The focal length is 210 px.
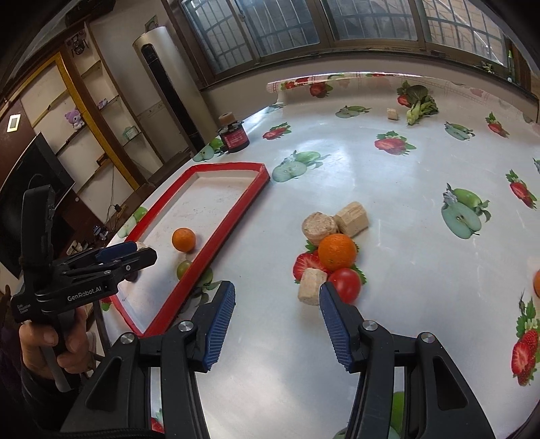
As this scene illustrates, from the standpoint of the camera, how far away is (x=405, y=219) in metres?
0.20

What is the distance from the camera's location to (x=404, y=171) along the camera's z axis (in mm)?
249

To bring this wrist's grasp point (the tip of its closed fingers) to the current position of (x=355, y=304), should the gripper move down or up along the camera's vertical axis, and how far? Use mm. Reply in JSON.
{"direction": "down", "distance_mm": 28}

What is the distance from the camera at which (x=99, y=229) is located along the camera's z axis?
138.2 centimetres

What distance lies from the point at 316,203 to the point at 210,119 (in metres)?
2.03

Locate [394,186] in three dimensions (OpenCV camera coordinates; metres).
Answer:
(0.157, -0.060, 0.237)

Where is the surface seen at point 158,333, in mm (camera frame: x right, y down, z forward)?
(-134, 115, 189)

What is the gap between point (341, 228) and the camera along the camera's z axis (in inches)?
8.27

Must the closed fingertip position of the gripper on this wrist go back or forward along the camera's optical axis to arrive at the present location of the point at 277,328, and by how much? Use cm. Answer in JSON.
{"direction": "forward", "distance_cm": 4.9}

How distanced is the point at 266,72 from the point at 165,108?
1.17 metres

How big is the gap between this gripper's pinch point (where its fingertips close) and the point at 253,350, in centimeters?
8.6

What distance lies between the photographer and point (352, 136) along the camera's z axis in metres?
0.34

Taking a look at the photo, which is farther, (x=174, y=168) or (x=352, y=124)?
(x=174, y=168)

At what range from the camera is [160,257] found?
29.5cm

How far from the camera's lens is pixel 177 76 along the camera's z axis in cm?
133.7

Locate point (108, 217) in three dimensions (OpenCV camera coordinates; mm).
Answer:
(-1736, -154, 1650)

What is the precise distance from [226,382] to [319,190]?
0.26 m

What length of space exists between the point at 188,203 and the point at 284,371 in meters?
0.33

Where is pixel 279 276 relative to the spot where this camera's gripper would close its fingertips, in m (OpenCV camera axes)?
(0.003, 0.009, 0.085)

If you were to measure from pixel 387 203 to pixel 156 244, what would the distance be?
36.0 cm

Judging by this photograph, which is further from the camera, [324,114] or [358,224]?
[324,114]

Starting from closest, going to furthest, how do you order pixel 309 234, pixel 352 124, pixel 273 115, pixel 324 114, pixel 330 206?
pixel 309 234 < pixel 330 206 < pixel 352 124 < pixel 324 114 < pixel 273 115

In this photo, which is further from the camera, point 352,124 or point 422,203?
point 352,124

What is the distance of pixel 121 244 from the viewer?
206 mm

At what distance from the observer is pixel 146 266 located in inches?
7.09

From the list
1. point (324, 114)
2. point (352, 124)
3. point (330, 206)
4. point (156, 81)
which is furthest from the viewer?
point (156, 81)

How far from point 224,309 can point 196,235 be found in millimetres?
223
